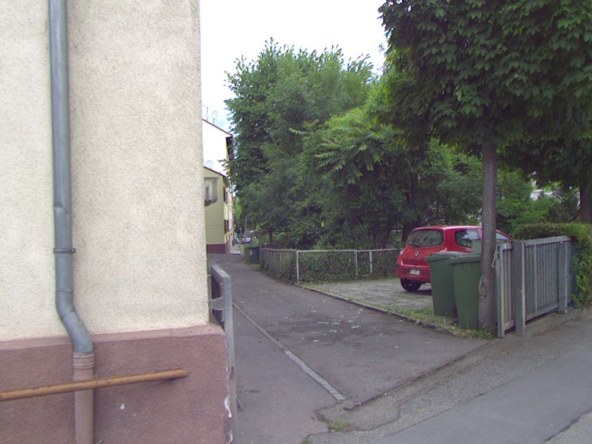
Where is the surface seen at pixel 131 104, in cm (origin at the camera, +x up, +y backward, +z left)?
(68, -331, 99)

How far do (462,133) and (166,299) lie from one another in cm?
504

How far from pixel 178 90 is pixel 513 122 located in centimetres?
496

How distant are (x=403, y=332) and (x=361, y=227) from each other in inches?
462

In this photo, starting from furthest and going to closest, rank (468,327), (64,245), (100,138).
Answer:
(468,327)
(100,138)
(64,245)

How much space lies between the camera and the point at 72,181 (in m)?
3.24

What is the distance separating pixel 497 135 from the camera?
7.15 metres

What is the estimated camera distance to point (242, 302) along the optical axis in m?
12.7

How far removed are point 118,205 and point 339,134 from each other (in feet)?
51.9

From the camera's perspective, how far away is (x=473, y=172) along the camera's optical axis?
59.2 ft

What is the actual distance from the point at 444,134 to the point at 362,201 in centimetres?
1074

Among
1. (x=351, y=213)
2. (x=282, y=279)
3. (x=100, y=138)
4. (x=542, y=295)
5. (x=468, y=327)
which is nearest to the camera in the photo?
(x=100, y=138)

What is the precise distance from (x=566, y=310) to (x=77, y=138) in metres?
8.34

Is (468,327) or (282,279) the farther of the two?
(282,279)

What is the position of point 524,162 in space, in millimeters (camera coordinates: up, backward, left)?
(1072, -10804, -4282)

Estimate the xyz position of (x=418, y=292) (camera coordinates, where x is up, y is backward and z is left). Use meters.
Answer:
(-1.47, -12.02, -2.59)

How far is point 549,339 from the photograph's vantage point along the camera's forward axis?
730cm

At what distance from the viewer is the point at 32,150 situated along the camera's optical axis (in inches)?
125

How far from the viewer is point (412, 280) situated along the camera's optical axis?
1303cm

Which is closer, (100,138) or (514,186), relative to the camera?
(100,138)

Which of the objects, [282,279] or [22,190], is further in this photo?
[282,279]

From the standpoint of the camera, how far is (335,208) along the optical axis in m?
18.8

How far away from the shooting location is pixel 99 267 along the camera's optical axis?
326cm
